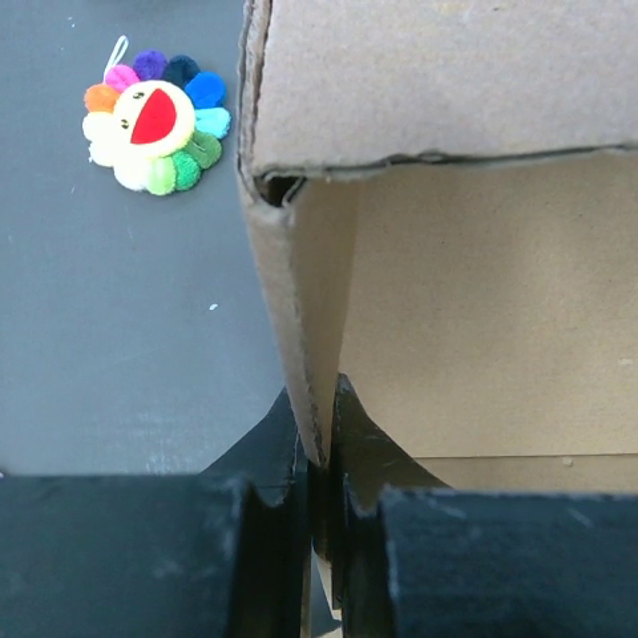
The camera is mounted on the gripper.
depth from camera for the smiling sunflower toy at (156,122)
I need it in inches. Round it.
around 10in
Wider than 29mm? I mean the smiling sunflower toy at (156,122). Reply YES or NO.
YES
